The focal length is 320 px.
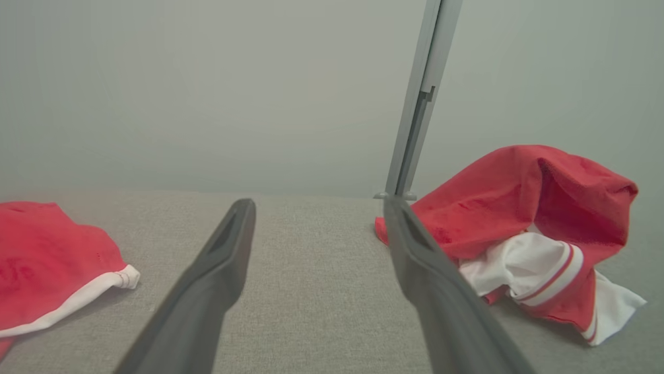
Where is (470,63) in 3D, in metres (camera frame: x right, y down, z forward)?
(0.297, -0.266, 0.697)

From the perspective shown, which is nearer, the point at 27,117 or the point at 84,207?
the point at 84,207

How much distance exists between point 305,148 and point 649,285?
22.83 inches

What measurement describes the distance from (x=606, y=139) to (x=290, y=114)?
813mm

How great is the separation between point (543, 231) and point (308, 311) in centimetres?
22.2

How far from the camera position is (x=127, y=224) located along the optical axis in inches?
13.35

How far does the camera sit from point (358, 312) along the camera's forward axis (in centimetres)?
26.4

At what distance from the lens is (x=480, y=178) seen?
0.330m

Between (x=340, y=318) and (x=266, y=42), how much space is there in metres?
0.530

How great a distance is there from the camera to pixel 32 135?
0.596 m

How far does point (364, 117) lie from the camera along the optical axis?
0.704m

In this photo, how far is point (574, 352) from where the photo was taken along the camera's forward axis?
0.838ft

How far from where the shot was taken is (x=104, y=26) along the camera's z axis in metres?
0.544

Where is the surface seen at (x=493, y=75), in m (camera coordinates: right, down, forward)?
(0.356, -0.246, 0.715)

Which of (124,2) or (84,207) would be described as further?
(124,2)

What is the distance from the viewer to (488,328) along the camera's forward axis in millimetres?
62

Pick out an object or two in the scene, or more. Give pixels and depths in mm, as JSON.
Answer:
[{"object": "flatter garment", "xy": [2, 262], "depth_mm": 219}, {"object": "crumpled garment", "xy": [516, 203], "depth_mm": 298}]
